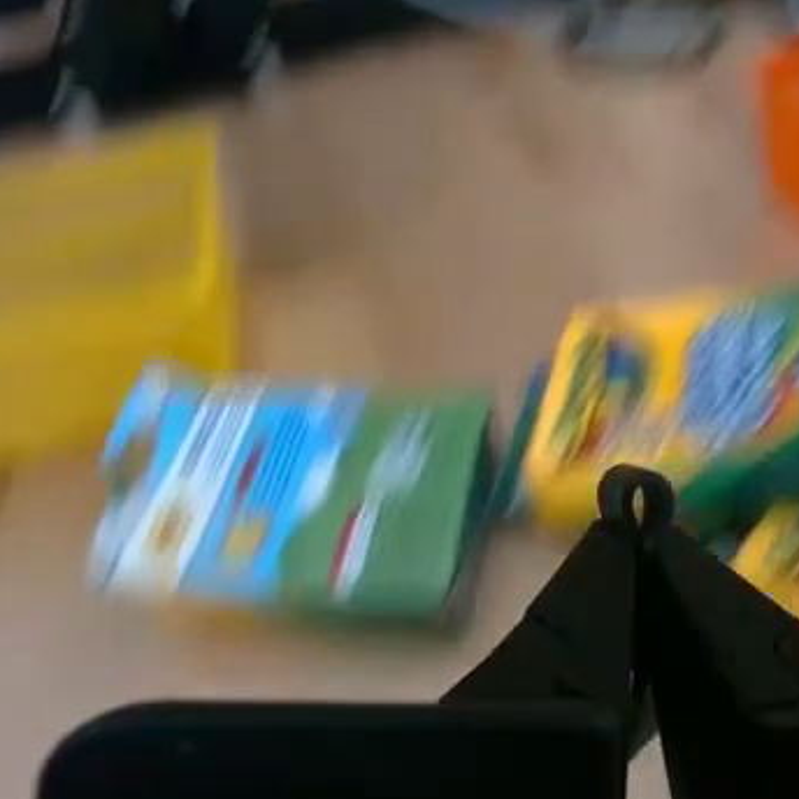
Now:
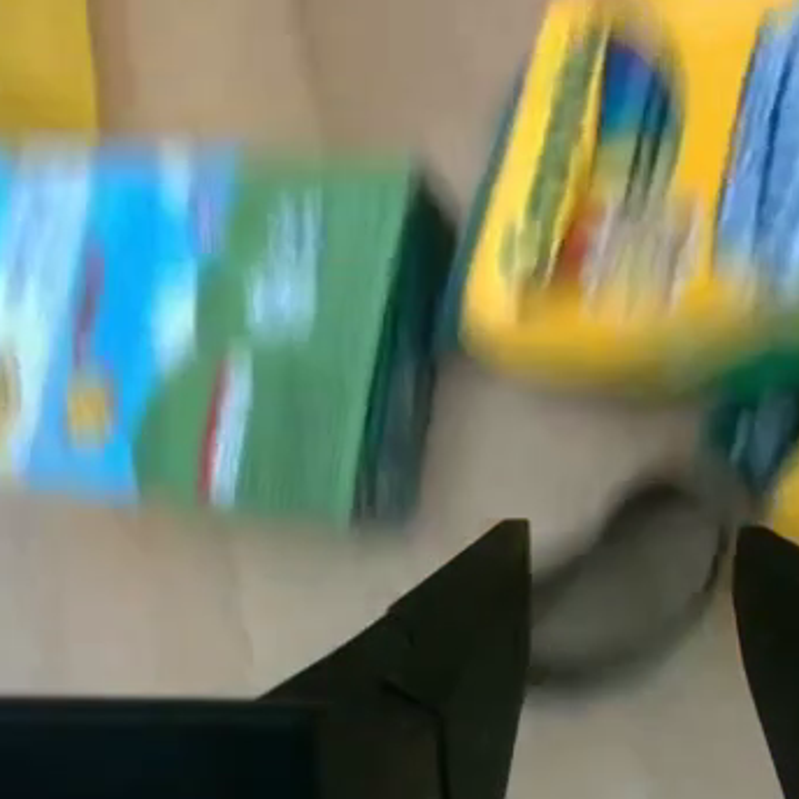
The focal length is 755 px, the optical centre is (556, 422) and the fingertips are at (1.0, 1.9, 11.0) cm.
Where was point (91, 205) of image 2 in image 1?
[258, 413]
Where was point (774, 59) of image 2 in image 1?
[702, 342]
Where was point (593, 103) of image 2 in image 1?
[600, 366]
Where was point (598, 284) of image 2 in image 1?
[607, 455]
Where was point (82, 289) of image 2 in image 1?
[244, 465]
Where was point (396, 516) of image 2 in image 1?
[452, 625]
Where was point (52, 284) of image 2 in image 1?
[221, 462]
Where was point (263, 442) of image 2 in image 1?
[382, 550]
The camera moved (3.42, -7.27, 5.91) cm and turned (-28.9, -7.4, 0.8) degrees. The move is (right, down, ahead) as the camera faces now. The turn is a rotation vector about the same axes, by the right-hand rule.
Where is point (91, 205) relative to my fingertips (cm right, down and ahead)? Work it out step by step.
Match in image 1: (258, 413)
Lens distortion: small
With the camera's turn undone = (258, 413) rotated by (28.9, 7.4, -0.8) degrees = (331, 8)
Shift in x = 331 - 91 = 240 px
Pixels from centre = 331 - 556 = -225 px
Depth = (focal length * move right - pixels from centre * move ahead) / shift = (755 * 3.42 - (-225) * 5.91) / 240 = (2582.1 - (-1329.75)) / 240 = 3911.85 / 240 = 16.3 cm
Right of the camera ~ -10.2 cm
Down from the camera ~ -4.7 cm
Offset = (right, down, depth) - fingertips = (-10.2, -4.7, 16.3) - (1.0, 1.9, 11.0) = (-11.2, -6.6, 5.3) cm
Between the fingers? no
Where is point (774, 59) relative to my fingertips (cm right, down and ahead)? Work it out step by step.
Match in image 1: (702, 342)
Lens distortion: small
With the camera's turn undone = (702, 342) rotated by (28.9, 7.4, -0.8) degrees = (849, -123)
Shift in y = -123 - 59 = -182 px
Pixels from centre = -123 - 422 = -545 px
Depth = (focal length * move down - pixels from centre * move ahead) / shift = (755 * (-7.27) - (-545) * 5.91) / (-182) = (-5488.85 - (-3220.95)) / (-182) = -2267.9 / (-182) = 12.5 cm
Right of the camera = (x - centre x) * depth / focal length = (774 - 556) * 12.5 / 755 = 3.6 cm
Down from the camera = (y - centre y) * depth / focal length = (59 - 422) * 12.5 / 755 = -6.0 cm
Offset = (right, down, depth) - fingertips = (3.6, -6.0, 12.5) - (1.0, 1.9, 11.0) = (2.6, -7.9, 1.5) cm
Between the fingers? no
